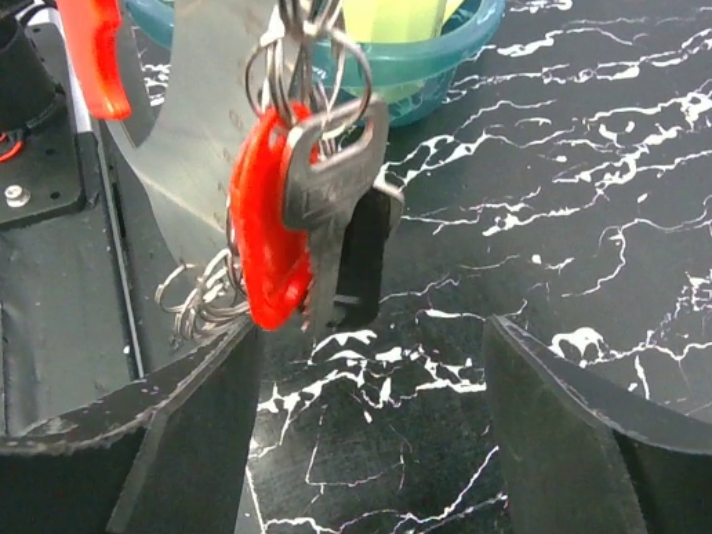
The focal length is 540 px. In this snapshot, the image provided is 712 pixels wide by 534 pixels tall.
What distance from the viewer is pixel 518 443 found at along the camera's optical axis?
111mm

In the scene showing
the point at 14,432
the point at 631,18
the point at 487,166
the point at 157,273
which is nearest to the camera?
the point at 14,432

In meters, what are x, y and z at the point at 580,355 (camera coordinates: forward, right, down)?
(0.293, 0.124, 0.049)

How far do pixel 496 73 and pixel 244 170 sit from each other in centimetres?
39.1

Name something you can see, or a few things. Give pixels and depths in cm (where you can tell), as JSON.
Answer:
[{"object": "red-headed key", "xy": [267, 218], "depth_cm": 8.5}, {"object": "grey fob", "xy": [366, 255]}, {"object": "silvery key", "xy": [334, 177], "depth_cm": 8.8}]

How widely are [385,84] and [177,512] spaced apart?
27.2 cm

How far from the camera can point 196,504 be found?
96 millimetres

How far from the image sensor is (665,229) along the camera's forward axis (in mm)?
339

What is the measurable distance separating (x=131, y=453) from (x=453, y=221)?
0.952 feet

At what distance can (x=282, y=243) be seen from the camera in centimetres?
9.1

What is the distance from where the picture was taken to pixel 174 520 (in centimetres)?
8.6

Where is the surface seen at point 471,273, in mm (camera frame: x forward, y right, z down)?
(321, 69, 4)

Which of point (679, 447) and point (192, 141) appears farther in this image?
point (192, 141)

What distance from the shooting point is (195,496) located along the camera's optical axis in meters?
0.095

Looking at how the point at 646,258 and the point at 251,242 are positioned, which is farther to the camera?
the point at 646,258

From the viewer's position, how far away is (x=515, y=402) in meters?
0.113

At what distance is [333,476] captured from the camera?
0.855ft

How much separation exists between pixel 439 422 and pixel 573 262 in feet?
0.435
